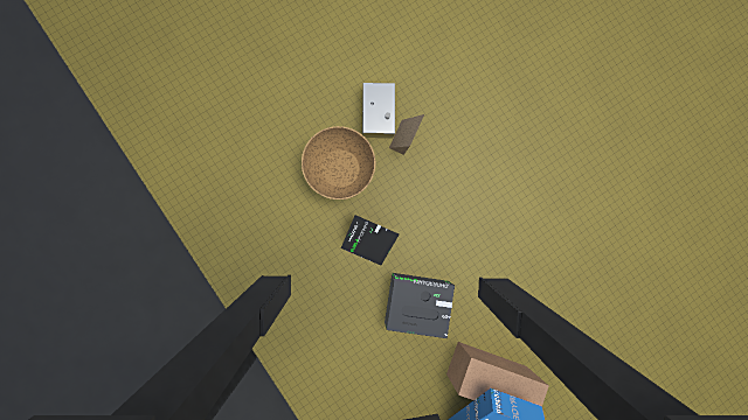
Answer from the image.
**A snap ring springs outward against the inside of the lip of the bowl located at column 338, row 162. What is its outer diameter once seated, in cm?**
9

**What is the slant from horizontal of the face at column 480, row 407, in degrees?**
90

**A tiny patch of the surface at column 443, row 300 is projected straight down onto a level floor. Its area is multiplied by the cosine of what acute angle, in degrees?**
0

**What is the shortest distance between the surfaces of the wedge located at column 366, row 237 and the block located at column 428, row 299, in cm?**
2

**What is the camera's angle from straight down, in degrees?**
4

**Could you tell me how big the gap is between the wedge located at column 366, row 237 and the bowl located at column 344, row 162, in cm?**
2

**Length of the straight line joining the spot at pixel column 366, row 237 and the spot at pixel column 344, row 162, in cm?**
11

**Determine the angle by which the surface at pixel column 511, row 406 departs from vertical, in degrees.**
40

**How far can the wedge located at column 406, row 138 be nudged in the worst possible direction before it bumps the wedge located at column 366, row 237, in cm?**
11

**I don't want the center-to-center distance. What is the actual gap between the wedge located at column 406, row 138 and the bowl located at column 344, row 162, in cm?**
4

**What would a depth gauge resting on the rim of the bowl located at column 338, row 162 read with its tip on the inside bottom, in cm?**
4

